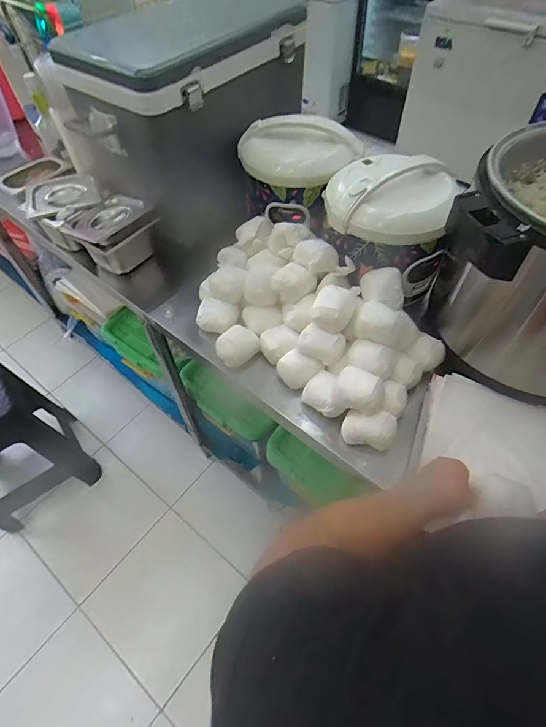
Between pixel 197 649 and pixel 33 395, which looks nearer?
pixel 197 649

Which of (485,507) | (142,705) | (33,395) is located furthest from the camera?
(33,395)

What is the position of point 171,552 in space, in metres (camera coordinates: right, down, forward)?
(-0.355, 0.662, 1.386)

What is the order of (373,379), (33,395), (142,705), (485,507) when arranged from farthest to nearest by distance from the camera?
(33,395)
(142,705)
(373,379)
(485,507)

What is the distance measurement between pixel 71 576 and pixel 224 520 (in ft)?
1.93

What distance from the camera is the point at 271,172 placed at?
842 millimetres

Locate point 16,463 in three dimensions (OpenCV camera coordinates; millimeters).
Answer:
(-945, 370, 1461)

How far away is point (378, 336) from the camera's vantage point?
2.248ft

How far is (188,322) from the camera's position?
838 millimetres

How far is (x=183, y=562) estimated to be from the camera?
1.38m

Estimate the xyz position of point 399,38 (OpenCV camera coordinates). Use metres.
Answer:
(0.682, -1.762, 2.144)

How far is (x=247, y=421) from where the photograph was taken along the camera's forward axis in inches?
46.12

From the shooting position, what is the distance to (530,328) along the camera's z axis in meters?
0.62

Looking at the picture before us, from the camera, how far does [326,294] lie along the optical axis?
70.5cm

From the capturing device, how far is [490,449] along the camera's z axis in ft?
2.05

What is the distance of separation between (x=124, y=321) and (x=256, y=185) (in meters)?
0.78

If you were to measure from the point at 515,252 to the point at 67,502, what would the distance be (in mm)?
1578

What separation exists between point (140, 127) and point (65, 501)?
1.29 m

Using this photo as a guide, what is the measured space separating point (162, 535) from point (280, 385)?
960 millimetres

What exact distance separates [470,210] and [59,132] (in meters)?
0.96

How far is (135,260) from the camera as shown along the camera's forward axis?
982 millimetres

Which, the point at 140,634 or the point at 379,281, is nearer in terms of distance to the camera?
the point at 379,281

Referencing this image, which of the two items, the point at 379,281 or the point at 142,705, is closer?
the point at 379,281
